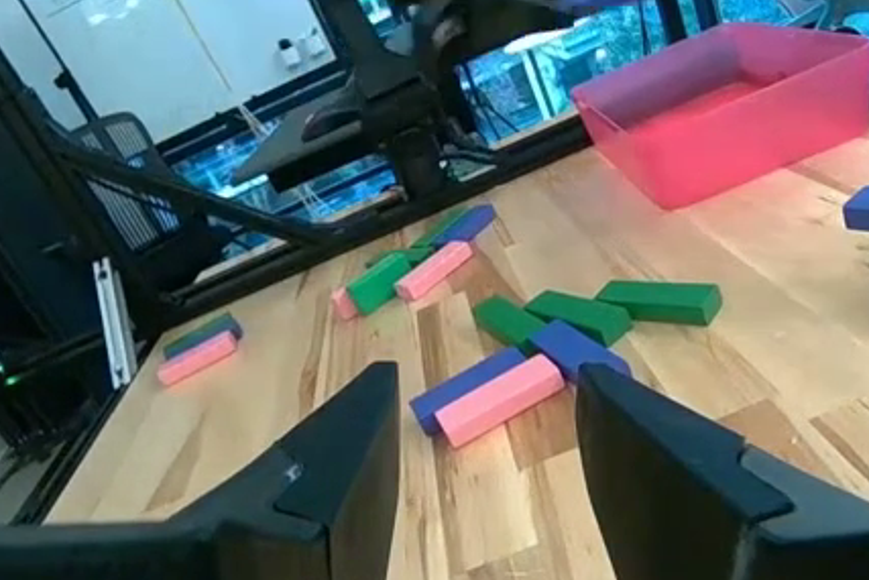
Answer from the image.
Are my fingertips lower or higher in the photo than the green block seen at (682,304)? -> The fingertips are lower in the photo.
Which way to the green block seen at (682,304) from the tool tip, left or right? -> For the green block seen at (682,304), it's right.
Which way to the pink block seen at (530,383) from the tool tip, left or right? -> For the pink block seen at (530,383), it's right.
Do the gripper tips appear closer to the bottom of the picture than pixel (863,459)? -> No.
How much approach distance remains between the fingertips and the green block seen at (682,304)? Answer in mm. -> About 260 mm along the axis.
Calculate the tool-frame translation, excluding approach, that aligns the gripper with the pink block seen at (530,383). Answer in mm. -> You'd move 39 mm right and 137 mm down.
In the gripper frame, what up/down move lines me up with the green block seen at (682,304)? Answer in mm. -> It's 96 mm down.
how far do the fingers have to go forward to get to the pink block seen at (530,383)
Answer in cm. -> That'd be 24.0 cm.
